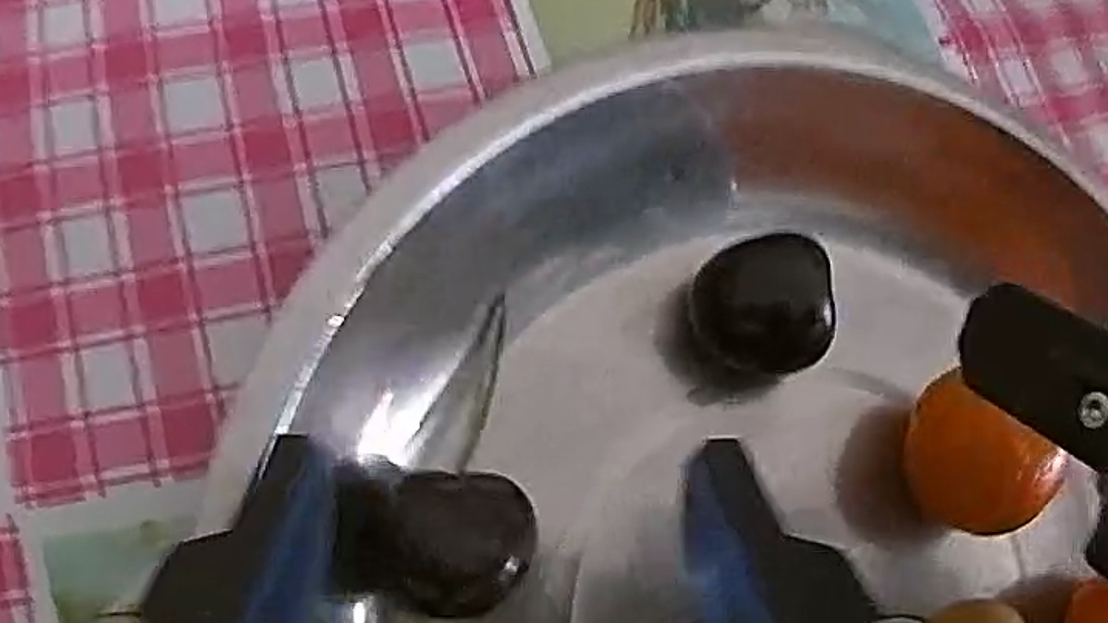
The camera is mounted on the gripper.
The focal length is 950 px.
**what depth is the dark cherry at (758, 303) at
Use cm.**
17.2 centimetres

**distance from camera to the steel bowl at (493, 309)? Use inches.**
6.9 inches

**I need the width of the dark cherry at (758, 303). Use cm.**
2.9 centimetres

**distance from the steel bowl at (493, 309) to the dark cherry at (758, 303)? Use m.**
0.050 metres

